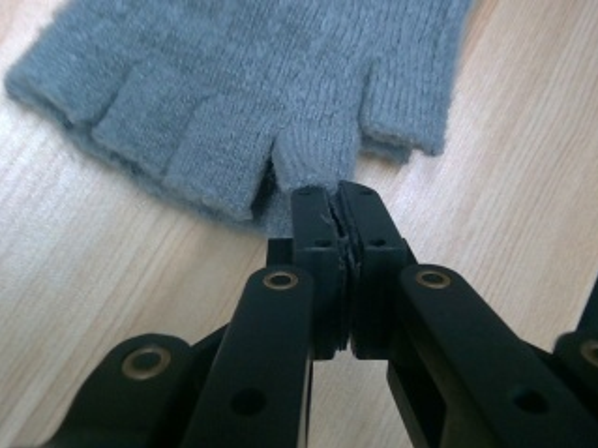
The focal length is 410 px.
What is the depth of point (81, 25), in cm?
12.0
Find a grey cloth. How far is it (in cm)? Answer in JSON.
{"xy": [227, 96], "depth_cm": 11.1}
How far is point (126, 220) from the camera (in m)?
0.118
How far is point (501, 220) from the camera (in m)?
0.141
